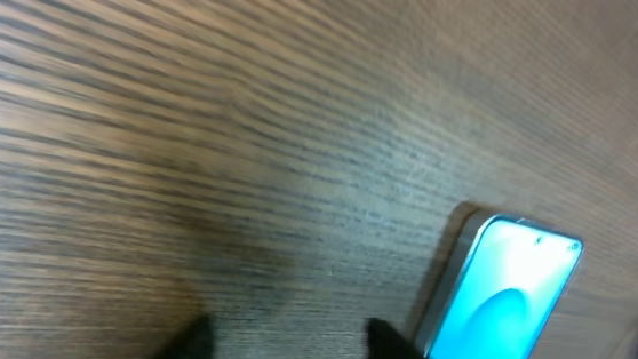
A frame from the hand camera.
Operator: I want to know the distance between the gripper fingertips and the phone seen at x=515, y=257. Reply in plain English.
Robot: Close to 9.2cm.
